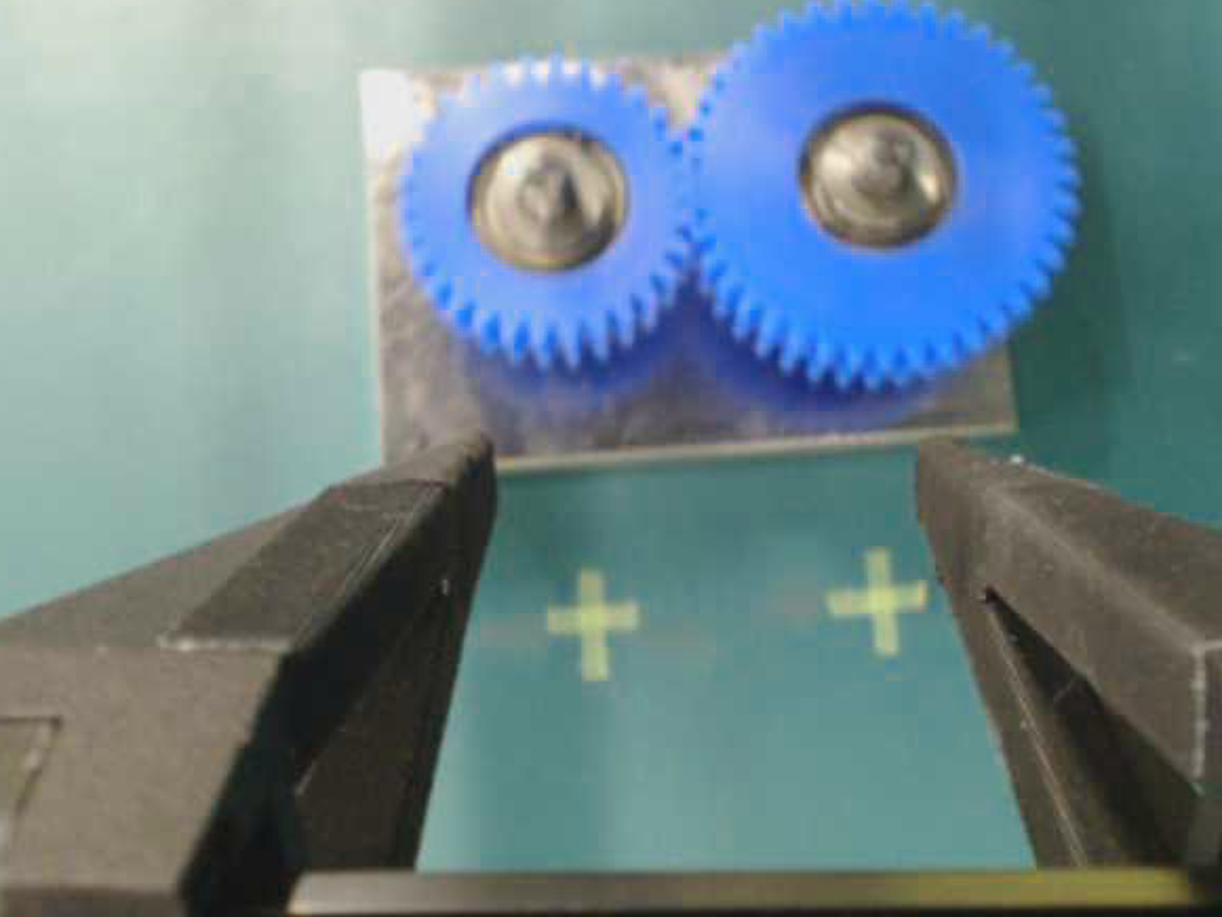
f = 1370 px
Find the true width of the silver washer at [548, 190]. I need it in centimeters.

3

